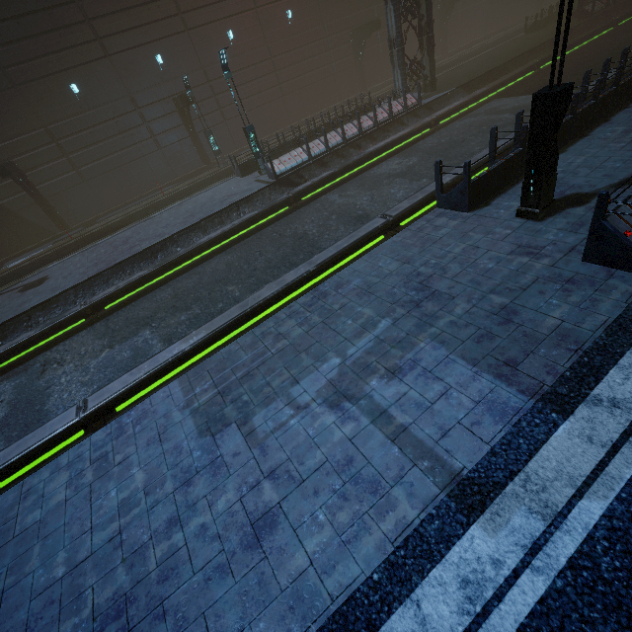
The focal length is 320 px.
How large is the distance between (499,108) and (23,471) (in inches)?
1002

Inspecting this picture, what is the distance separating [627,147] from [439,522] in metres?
10.8

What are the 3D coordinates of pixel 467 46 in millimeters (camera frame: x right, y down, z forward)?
(16324, -28980, 34031)

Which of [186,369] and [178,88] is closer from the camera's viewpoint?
[186,369]

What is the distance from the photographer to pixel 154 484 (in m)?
4.98

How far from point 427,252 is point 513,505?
5.44m

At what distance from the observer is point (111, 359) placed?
10211 mm

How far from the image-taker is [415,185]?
44.0 ft

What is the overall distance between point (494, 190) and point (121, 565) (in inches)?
428

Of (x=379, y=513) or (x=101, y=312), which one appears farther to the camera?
(x=101, y=312)

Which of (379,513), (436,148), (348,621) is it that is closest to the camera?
(348,621)

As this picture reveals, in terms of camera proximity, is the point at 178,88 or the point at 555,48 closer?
the point at 555,48

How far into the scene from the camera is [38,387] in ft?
33.7

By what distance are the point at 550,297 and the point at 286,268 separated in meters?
7.90

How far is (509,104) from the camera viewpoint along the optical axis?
18.0 meters

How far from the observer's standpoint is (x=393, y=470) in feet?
13.4

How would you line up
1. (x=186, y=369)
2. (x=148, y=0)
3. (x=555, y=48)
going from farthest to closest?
(x=148, y=0) → (x=186, y=369) → (x=555, y=48)

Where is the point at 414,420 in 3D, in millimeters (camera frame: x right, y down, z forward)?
(1399, 1484, 4500)

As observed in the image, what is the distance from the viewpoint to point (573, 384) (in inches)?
166

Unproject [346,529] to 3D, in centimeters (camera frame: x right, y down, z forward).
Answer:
(36, 253, 374)

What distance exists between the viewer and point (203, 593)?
368 cm

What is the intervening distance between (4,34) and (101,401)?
84.4 feet

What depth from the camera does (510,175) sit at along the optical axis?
8.69 m
